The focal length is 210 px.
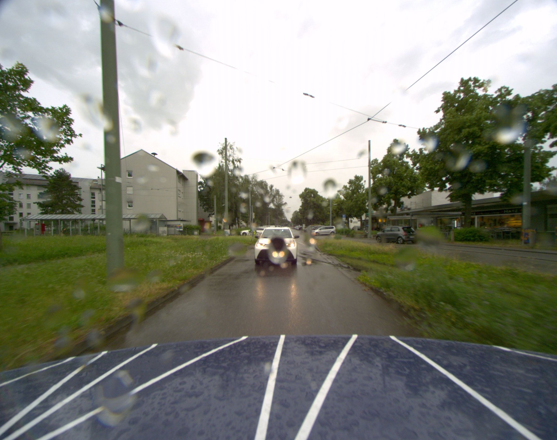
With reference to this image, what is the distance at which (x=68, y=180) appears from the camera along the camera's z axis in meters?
56.9

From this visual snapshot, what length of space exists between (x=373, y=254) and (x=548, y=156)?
1449cm

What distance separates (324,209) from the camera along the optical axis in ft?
210

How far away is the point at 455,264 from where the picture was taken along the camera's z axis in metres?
7.61

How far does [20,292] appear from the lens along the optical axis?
12.7 ft

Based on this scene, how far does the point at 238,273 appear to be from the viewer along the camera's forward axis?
7.63 m

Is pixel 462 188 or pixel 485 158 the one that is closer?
pixel 485 158

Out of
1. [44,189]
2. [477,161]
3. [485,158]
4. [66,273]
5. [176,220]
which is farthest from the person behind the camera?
[44,189]

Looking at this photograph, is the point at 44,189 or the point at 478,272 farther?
the point at 44,189

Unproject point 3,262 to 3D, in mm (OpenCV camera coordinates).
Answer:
(-10705, 1666, 8503)

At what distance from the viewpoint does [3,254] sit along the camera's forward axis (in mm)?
10595

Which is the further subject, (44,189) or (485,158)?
(44,189)

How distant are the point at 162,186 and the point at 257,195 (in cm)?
2850

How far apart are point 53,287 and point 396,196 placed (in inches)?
1227

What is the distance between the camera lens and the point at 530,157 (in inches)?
507

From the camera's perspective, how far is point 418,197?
32.5m

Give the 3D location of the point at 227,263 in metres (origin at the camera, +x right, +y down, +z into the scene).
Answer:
(-2.19, 1.91, 9.27)

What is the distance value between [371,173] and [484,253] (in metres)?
15.6

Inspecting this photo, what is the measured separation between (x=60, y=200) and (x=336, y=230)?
67938 mm

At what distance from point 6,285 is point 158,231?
79.5ft

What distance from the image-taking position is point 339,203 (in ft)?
160

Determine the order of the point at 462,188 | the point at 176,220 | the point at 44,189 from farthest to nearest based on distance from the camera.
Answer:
the point at 44,189 → the point at 176,220 → the point at 462,188

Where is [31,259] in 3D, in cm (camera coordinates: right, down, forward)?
(-1064, 174, 940)
